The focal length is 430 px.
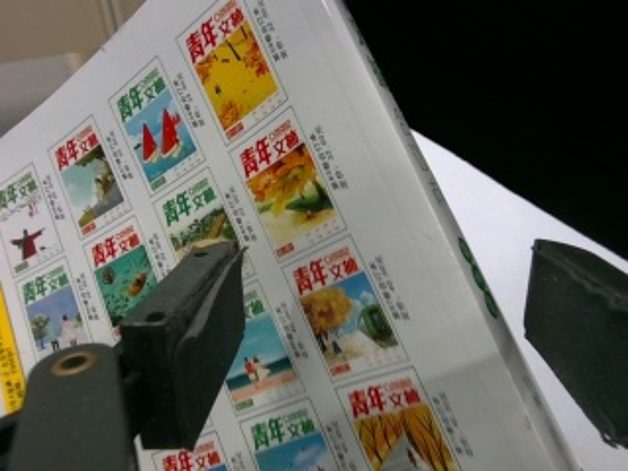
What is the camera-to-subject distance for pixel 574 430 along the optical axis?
27.2 cm

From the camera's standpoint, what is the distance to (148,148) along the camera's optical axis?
184mm

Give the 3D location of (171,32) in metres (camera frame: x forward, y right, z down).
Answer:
(0.174, -0.056, -0.081)

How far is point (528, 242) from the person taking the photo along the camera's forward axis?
371 millimetres

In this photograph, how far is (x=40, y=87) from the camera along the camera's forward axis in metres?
1.904

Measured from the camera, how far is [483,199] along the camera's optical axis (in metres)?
0.414

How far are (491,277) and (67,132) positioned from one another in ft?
0.996

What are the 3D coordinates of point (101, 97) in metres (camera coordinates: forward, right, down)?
(0.198, -0.094, -0.062)

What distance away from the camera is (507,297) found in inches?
12.75

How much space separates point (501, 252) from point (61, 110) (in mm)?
329

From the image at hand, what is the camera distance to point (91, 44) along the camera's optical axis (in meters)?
1.440

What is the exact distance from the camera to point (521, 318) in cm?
31.0

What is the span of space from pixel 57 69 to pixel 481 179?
7.237 ft
